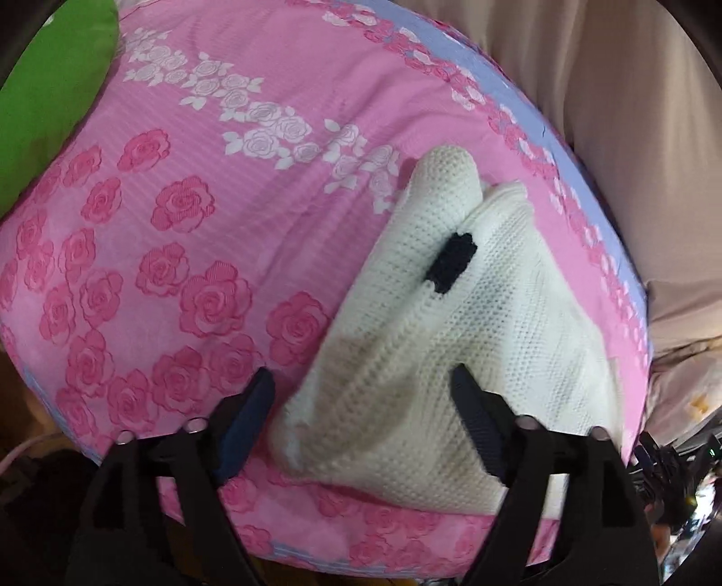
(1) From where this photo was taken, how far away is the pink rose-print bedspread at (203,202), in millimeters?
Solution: 127mm
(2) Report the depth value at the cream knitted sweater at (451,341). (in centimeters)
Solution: 13cm
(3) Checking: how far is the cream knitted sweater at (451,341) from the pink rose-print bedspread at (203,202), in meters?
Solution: 0.15m
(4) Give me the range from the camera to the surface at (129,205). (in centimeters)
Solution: 11cm
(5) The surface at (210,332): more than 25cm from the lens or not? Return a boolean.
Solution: false
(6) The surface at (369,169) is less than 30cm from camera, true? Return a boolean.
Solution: true
